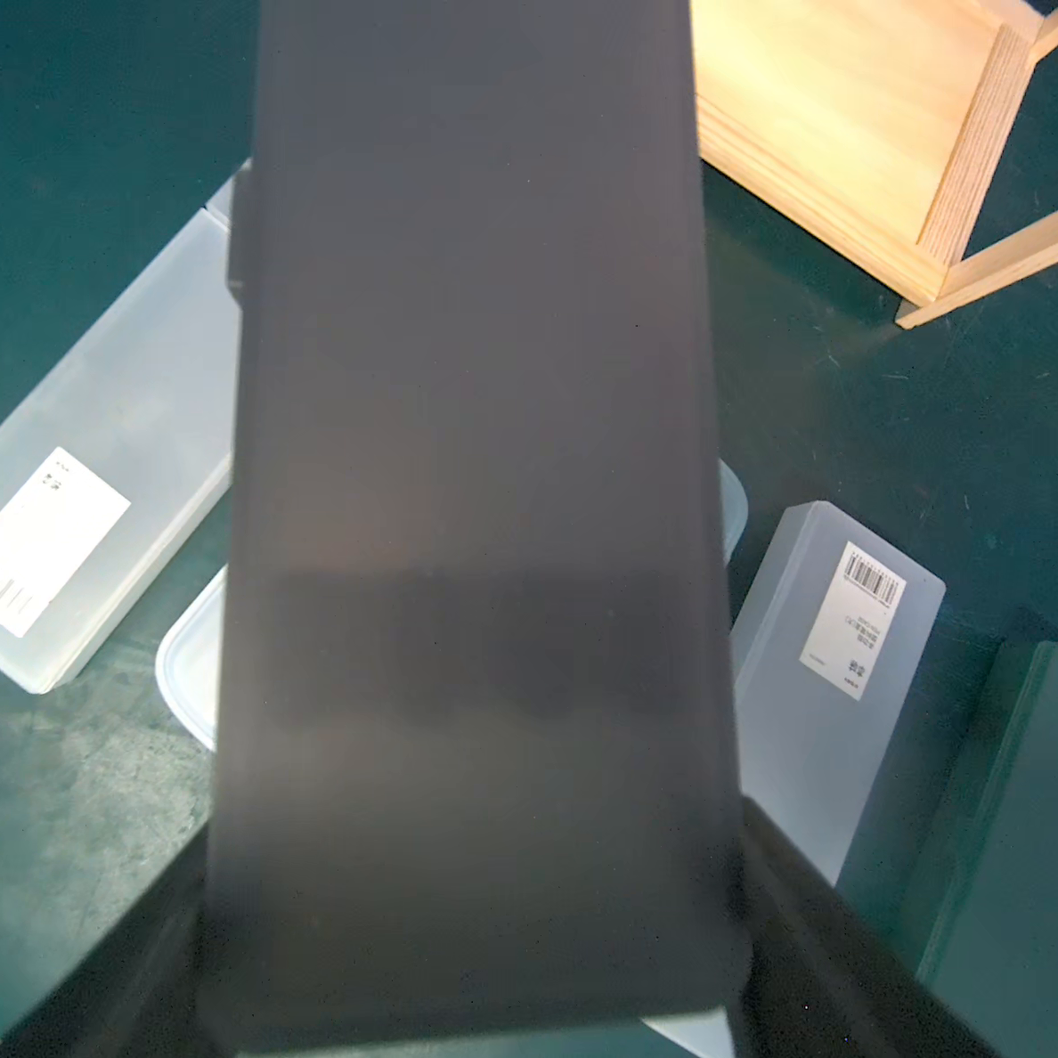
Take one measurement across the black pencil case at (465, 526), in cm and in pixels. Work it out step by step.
True size ≈ 6.9 cm
Endpoints: (234, 526), (719, 526)
Apparent size = 719 - 234 = 485 px
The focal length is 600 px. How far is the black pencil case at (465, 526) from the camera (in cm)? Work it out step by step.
Distance from the camera = focal length · true size / apparent size = 600 · 6.9 / 485 = 8.5 cm
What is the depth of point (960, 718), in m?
0.297
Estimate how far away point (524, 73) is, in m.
0.100
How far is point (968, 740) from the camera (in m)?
0.293
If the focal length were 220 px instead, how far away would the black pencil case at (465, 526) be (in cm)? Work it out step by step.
Distance from the camera = focal length · true size / apparent size = 220 · 6.9 / 485 = 3.1 cm
